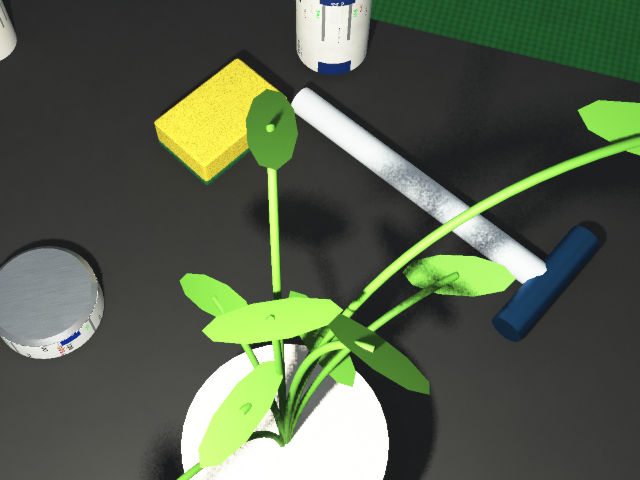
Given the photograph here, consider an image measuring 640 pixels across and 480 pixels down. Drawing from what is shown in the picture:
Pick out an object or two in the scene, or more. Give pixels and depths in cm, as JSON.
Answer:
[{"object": "hammer", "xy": [474, 232], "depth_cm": 75.3}, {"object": "can", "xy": [48, 302], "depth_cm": 70.5}]

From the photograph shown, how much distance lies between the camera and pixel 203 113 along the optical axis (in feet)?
2.594

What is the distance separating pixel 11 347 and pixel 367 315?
280 millimetres

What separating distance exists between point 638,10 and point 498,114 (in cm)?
139.8

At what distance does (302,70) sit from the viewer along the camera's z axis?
855mm

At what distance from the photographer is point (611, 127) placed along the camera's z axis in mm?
355

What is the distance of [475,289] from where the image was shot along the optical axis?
0.470 metres

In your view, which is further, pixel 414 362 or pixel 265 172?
pixel 265 172

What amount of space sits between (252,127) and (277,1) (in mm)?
549

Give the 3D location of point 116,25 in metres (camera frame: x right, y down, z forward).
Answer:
(-0.193, -0.204, 0.876)

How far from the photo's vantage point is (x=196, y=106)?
794 millimetres

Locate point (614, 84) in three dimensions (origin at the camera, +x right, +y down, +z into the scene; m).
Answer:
(0.273, -0.144, 0.854)

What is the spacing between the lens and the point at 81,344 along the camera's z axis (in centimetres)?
72.0

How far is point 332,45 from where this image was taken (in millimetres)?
809

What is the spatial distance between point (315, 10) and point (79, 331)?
32.7cm

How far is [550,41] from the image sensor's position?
2.013 meters

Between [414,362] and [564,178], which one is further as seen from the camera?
[564,178]

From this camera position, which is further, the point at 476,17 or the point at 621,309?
the point at 476,17
